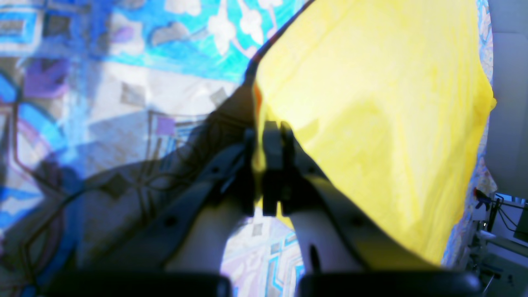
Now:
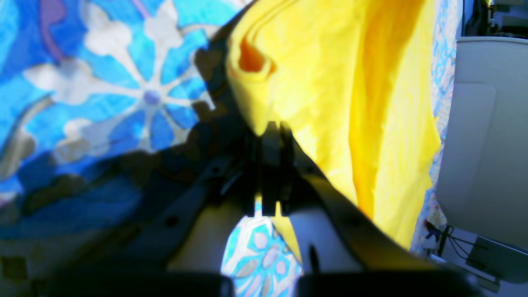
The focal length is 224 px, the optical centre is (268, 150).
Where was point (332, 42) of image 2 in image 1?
out of view
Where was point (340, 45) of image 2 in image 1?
out of view
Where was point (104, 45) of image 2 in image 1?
out of view
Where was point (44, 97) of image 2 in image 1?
out of view
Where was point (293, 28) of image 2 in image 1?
out of view
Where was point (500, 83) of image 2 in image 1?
out of view
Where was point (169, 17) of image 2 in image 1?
out of view
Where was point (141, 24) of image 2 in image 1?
out of view
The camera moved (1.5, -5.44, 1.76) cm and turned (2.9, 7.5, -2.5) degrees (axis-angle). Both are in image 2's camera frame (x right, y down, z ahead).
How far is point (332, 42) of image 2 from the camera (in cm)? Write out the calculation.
Match in image 1: out of view, so can't triangulate
Depth by eye ≈ 14.1 cm
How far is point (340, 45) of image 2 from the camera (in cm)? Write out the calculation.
Match in image 1: out of view, so can't triangulate
Depth by eye ≈ 14.7 cm
